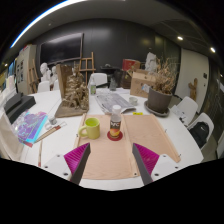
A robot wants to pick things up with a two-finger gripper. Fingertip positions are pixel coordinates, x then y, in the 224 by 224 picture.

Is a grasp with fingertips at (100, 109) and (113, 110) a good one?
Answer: No

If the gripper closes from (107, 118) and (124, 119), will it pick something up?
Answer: No

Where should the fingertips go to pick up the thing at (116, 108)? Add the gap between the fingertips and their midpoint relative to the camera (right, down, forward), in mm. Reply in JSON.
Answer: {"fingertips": [[109, 113], [122, 114]], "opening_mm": 61, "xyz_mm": [17, 10, 398]}

